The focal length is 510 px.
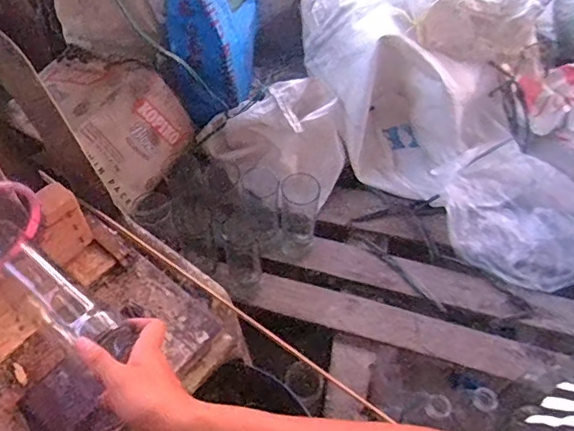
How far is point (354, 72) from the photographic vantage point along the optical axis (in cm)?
113.5

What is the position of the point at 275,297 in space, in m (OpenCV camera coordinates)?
(-0.027, 0.163, 1.037)

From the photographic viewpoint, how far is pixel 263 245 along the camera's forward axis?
1.057 m

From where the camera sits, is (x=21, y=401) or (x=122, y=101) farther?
(x=122, y=101)

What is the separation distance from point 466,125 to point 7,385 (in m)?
1.081

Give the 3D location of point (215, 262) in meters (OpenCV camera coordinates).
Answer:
(-0.147, 0.094, 1.036)

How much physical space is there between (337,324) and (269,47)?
82.9 centimetres

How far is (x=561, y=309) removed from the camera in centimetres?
104.9

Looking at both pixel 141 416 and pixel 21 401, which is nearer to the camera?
pixel 141 416

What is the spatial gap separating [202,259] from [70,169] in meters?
0.367

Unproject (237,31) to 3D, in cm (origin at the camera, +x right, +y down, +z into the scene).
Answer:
(-11.4, -41.3, 112.1)

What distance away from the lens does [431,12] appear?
3.484 ft

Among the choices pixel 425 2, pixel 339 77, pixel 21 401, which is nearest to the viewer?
pixel 21 401

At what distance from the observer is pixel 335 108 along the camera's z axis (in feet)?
3.845

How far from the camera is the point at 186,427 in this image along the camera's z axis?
1.492 feet

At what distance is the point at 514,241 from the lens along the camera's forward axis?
3.547ft

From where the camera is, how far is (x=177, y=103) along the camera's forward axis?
3.632 ft

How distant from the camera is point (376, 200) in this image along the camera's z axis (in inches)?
46.67

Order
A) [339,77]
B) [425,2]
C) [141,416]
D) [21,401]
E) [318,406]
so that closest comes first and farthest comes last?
[141,416], [21,401], [318,406], [425,2], [339,77]

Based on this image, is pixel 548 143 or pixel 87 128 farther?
pixel 548 143

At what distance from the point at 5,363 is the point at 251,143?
0.673 m

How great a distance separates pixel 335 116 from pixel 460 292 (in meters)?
0.460

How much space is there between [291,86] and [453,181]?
412 mm
